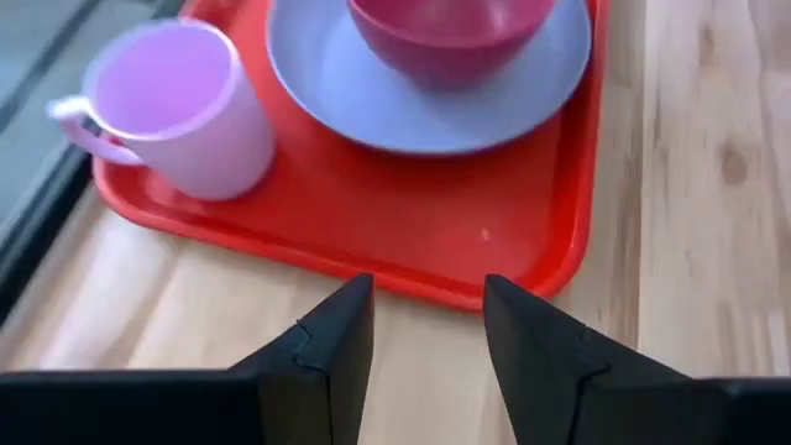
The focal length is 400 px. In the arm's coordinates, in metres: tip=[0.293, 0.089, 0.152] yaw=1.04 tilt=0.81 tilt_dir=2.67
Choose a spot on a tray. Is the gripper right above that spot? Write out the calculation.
Tray: pixel (433, 223)
Going straight down, the gripper lands at: (431, 368)
Gap right in the image ≈ 0.004 m
Gap up in the image ≈ 0.096 m
Image right, in the arm's axes = (cos(yaw), sin(yaw)) = (cos(1.04), sin(1.04)) = (0.506, 0.862)
Image up, in the arm's axes = (-sin(yaw), cos(yaw)) = (-0.862, 0.506)
Move = gap right × image right + gap up × image up = 0.004 × (0.506, 0.862) + 0.096 × (-0.862, 0.506) = (-0.081, 0.052) m
Goal = tip + move = (0.293, 0.089) + (-0.081, 0.052) = (0.212, 0.141) m
Length of the move = √((-0.081)² + 0.052²) = 0.096 m
Lined up (within 0.02 m)? 0.096 ≥ 0.02, so no
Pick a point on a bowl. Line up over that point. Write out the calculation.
Bowl: pixel (454, 56)
Going straight down, the gripper lands at: (431, 368)
Gap right in the image ≈ 0.019 m
Gap up in the image ≈ 0.169 m
Image right, in the arm's axes = (cos(yaw), sin(yaw)) = (cos(1.04), sin(1.04)) = (0.506, 0.862)
Image up, in the arm's axes = (-sin(yaw), cos(yaw)) = (-0.862, 0.506)
Move = gap right × image right + gap up × image up = 0.019 × (0.506, 0.862) + 0.169 × (-0.862, 0.506) = (-0.136, 0.102) m
Goal = tip + move = (0.293, 0.089) + (-0.136, 0.102) = (0.157, 0.191) m
Length of the move = √((-0.136)² + 0.102²) = 0.170 m
Lined up already (within 0.02 m)? 0.170 ≥ 0.02, so no
